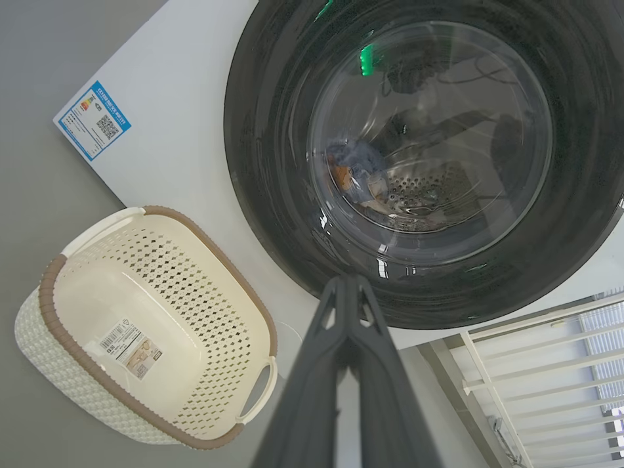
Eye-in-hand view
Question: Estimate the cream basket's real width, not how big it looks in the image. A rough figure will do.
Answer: About 0.28 m

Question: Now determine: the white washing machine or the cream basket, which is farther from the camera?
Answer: The cream basket

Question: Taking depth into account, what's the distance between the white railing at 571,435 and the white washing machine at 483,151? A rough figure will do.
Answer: About 1.68 m

